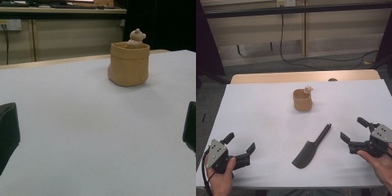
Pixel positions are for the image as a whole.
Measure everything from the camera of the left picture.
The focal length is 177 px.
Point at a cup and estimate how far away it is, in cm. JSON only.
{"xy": [129, 63], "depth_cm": 33.3}
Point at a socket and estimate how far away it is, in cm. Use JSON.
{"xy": [8, 24], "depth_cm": 131.4}
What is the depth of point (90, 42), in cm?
170.4
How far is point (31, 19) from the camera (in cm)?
138.7
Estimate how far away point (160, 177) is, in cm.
17.6
